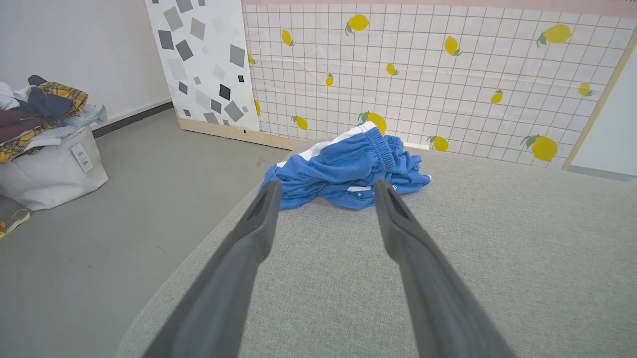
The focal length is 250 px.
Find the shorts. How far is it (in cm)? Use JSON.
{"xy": [349, 169], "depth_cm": 30.4}
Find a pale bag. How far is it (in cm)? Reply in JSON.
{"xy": [49, 169], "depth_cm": 87.3}
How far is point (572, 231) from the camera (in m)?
0.283
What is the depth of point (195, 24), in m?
1.065
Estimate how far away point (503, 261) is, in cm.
25.4
